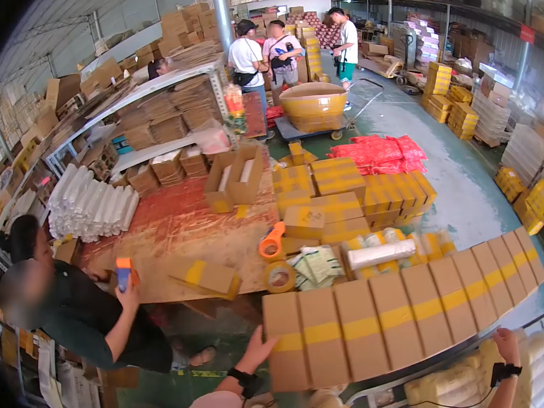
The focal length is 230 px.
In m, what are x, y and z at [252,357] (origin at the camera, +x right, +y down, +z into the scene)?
(-0.060, 0.361, 0.443)

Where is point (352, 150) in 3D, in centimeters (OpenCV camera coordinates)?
(60.9, -41.4, 161.8)

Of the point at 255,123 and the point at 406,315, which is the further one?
the point at 255,123

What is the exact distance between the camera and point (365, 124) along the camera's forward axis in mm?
3138

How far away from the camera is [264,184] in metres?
1.180

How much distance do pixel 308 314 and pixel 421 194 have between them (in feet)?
4.580

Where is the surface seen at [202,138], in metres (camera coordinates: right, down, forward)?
(-0.385, -0.351, 1.146)

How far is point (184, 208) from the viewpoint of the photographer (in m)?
1.188

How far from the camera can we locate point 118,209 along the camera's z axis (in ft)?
3.729

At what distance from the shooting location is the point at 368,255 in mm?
782

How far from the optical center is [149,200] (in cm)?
129.3

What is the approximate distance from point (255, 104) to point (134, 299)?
173.8cm

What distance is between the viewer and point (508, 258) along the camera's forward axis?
46.5 centimetres

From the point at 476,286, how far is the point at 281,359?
65.2 centimetres

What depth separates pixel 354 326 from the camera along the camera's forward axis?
1.670ft

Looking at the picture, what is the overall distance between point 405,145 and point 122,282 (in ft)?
6.688

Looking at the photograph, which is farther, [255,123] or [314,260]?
[255,123]

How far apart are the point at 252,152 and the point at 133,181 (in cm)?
81.6

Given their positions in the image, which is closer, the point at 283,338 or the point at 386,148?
the point at 283,338

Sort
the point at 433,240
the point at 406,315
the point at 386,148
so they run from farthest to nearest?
the point at 386,148, the point at 433,240, the point at 406,315

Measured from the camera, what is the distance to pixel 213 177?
1.105 m

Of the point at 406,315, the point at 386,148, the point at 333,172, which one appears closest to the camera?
the point at 406,315

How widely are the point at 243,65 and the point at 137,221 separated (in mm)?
1947
